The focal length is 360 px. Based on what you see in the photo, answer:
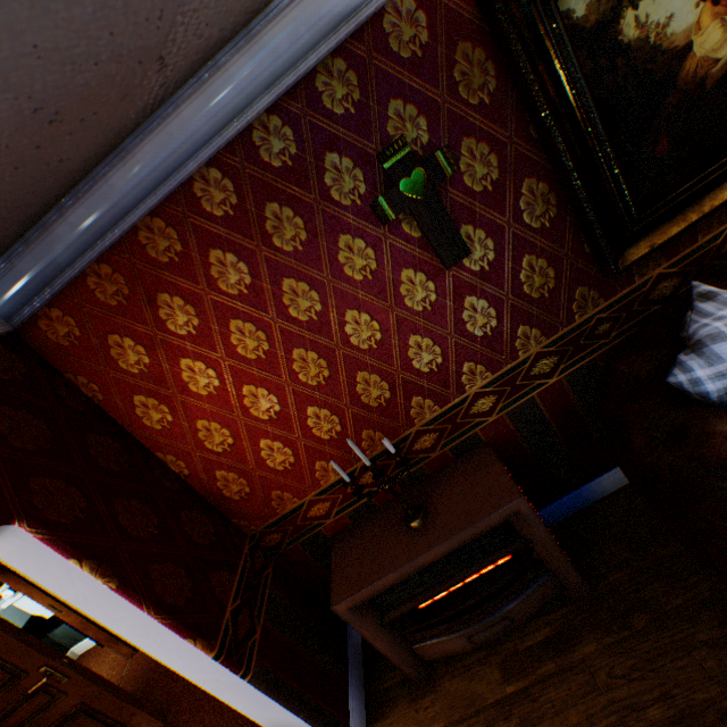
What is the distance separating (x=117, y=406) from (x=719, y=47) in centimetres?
339

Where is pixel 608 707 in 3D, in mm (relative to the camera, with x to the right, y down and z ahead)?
(1150, 1614, 1707)

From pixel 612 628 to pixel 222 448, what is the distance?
2.35 metres

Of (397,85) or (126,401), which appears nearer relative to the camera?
(397,85)

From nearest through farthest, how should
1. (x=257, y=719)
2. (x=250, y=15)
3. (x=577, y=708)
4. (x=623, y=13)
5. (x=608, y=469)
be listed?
(x=250, y=15)
(x=623, y=13)
(x=577, y=708)
(x=257, y=719)
(x=608, y=469)

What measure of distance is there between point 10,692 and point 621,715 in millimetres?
4297

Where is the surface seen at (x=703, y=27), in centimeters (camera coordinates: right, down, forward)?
(147, -145, 157)

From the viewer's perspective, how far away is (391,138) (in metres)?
1.66

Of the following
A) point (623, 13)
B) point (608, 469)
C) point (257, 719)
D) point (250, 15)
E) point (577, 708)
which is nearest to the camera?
point (250, 15)

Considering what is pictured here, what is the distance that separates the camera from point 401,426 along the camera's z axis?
2.20m

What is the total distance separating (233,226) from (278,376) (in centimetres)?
80

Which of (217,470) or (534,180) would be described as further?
(217,470)

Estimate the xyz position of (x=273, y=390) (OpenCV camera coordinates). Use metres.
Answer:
(-0.51, 0.15, 2.06)

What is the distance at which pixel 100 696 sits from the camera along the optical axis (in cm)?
307

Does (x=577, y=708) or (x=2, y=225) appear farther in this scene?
(x=577, y=708)

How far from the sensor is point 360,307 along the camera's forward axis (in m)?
1.93

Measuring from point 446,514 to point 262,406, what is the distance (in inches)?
46.9

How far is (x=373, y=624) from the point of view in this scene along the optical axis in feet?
6.81

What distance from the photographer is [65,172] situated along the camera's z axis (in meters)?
1.41

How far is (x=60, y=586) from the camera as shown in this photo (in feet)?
5.04

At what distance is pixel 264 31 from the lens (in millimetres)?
1414

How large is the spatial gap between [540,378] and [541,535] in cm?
85

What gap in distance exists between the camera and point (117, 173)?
1560 mm
